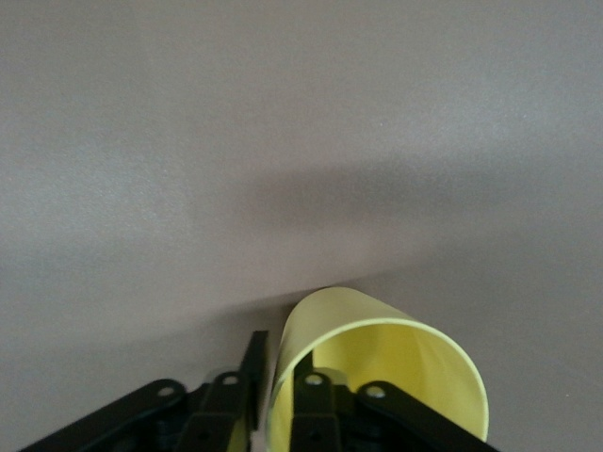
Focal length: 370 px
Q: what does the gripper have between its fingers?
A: the wall of a yellow cup
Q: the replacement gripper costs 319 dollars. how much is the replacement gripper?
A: 319 dollars
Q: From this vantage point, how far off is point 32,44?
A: about 172 mm
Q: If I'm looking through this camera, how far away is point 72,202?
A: about 181 mm
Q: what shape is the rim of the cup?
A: round
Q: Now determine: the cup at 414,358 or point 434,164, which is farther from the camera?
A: point 434,164
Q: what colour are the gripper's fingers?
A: black
